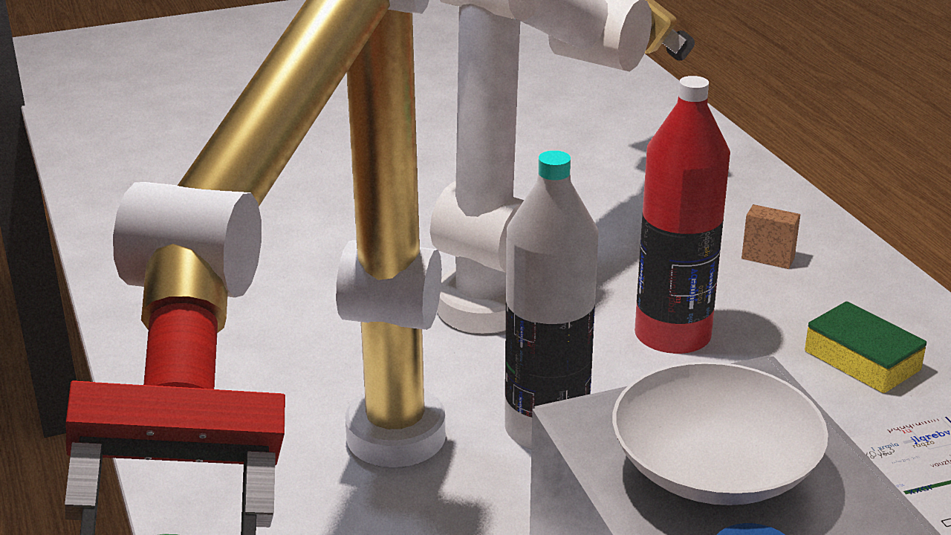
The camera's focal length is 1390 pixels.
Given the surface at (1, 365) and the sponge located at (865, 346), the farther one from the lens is the surface at (1, 365).
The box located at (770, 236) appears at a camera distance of 5.6 ft.
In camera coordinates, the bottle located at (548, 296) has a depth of 4.3 ft.
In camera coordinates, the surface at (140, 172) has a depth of 6.4 ft.
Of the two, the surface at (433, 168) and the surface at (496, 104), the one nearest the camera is the surface at (496, 104).
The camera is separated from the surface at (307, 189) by 6.2 ft.
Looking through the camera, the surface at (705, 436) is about 3.8 ft away.
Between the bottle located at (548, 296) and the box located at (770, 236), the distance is 1.6 ft.
